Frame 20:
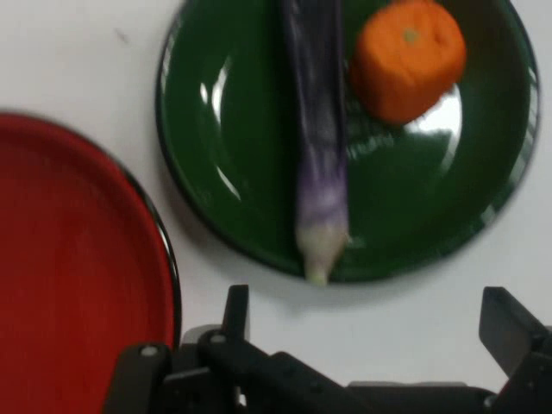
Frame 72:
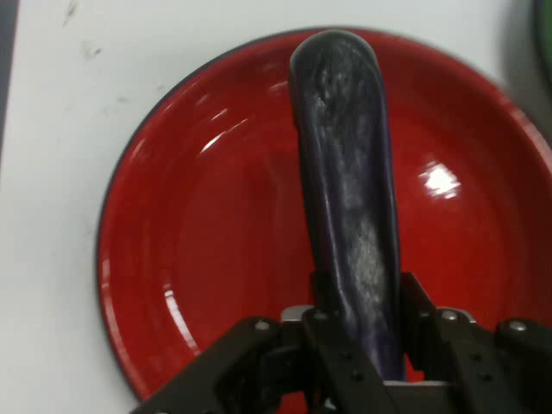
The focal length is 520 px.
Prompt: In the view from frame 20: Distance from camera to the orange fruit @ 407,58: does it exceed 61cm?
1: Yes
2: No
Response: 2

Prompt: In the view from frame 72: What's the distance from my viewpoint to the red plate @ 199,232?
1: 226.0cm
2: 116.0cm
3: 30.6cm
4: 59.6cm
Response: 3

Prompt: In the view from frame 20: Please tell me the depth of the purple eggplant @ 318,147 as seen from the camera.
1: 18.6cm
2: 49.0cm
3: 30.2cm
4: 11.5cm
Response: 3

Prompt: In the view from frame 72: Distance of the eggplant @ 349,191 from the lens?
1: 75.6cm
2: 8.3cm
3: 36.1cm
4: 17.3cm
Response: 4

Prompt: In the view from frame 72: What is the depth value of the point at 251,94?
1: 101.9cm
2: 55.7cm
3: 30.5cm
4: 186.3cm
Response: 3

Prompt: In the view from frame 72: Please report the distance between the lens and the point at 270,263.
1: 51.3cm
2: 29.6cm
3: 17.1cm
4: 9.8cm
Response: 2

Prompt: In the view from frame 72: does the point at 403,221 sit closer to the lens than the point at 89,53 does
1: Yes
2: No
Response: 1

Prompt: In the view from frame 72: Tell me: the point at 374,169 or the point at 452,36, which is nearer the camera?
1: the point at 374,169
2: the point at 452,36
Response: 1

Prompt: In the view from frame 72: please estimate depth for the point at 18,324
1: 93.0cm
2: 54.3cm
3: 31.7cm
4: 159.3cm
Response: 3

